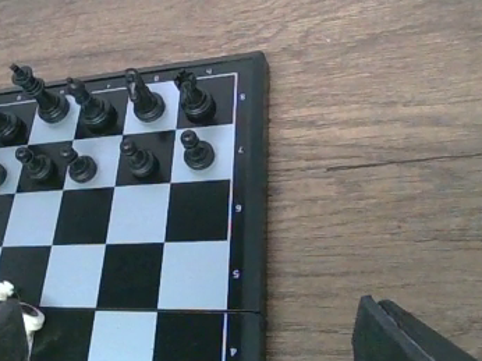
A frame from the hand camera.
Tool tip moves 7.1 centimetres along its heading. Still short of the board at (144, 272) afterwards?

yes

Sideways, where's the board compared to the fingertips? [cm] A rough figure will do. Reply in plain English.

Approximately 2 centimetres to the left.

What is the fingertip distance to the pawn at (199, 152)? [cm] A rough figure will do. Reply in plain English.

The pawn at (199, 152) is 18 centimetres away.

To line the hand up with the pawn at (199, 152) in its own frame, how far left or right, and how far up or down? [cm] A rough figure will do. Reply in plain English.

To center the pawn at (199, 152) on the tool axis, the gripper moves 1 centimetre to the right and 5 centimetres down.

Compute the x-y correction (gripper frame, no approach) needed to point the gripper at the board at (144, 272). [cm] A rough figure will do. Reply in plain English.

You'd move 2 centimetres to the left and 10 centimetres down.

